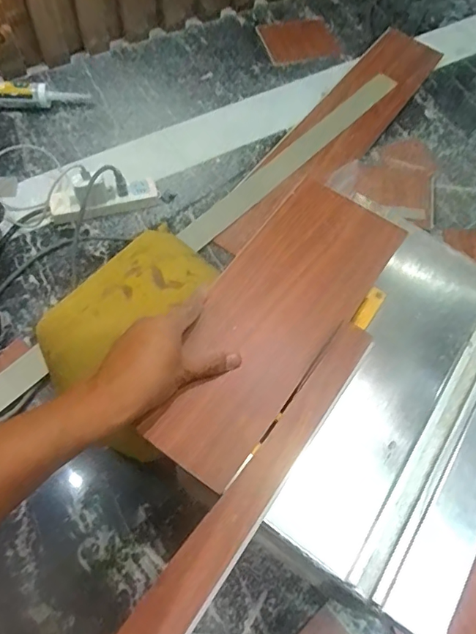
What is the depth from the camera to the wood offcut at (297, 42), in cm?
115.5
